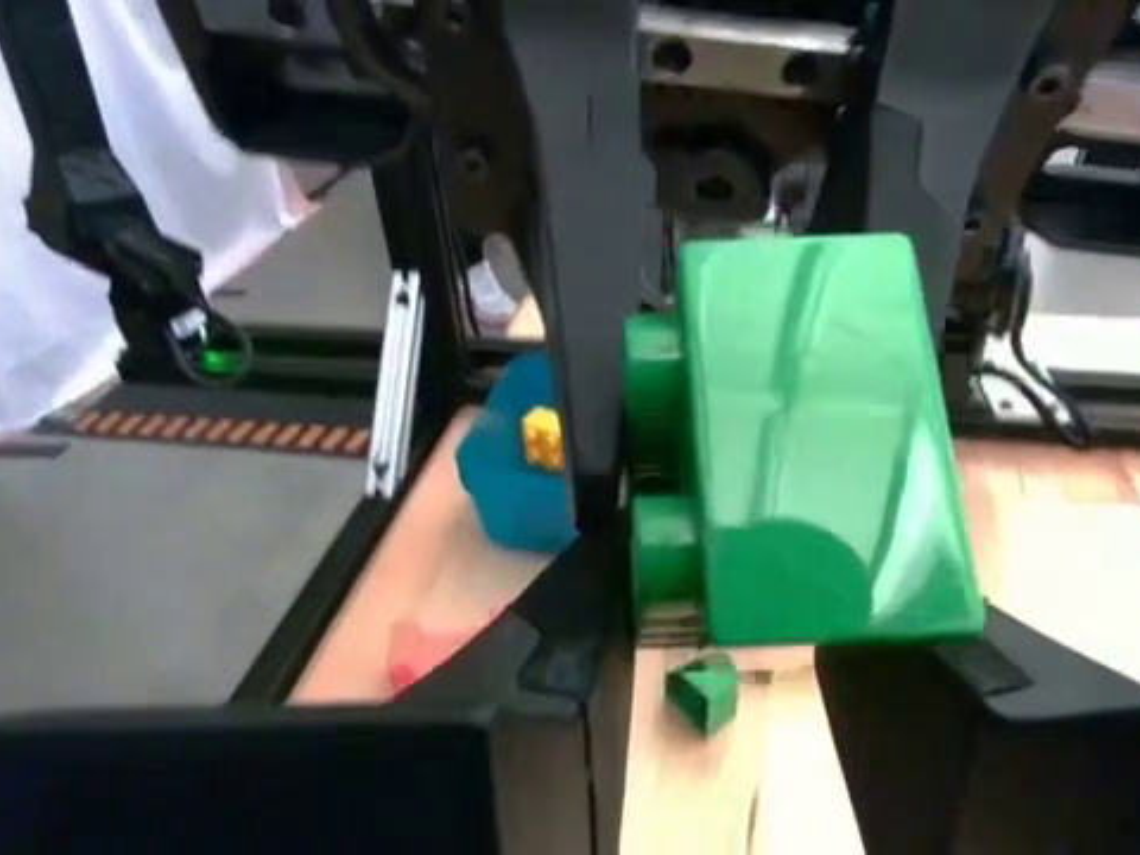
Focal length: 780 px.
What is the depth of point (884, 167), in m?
0.10
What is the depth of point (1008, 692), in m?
0.06
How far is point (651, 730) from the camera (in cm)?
36.5
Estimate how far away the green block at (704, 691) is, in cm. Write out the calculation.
Actual size ≈ 3.2 cm
Endpoints: (691, 664), (722, 726)
Apparent size = √((722 − 691)² + (726 − 664)²) = 69 px
Depth = focal length × actual size ÷ apparent size = 780 × 3.2 ÷ 69 = 36.2 cm
